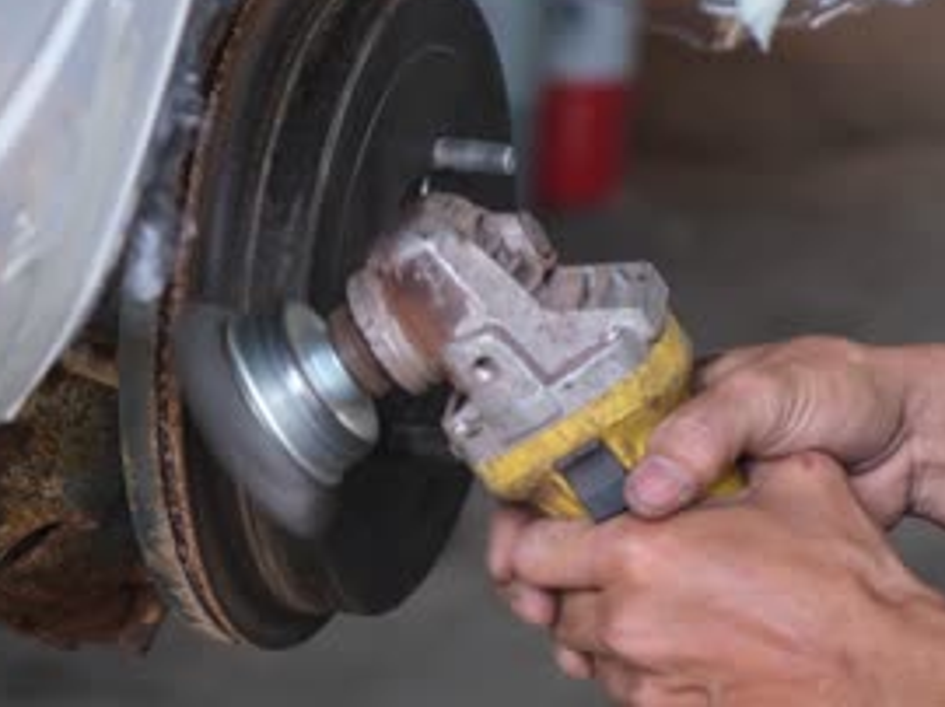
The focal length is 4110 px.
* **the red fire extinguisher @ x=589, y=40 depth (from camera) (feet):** 13.7
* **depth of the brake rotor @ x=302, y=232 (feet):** 5.1
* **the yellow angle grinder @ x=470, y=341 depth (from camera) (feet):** 4.9
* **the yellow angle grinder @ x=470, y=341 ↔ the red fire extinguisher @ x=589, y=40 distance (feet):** 8.9
